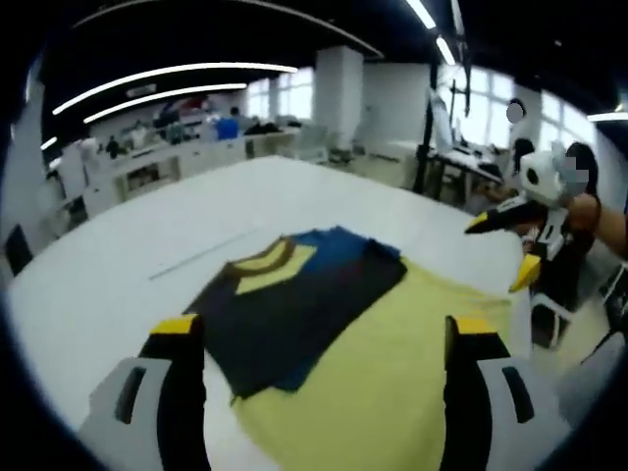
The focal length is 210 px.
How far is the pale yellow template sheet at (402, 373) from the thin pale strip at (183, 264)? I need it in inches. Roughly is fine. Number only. 15
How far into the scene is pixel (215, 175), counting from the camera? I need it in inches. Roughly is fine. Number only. 31
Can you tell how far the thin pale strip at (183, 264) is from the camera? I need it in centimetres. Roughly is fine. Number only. 32
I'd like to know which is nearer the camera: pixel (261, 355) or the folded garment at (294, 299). pixel (261, 355)
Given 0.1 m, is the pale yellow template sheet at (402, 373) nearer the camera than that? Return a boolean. False
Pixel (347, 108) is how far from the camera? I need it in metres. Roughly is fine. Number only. 3.71
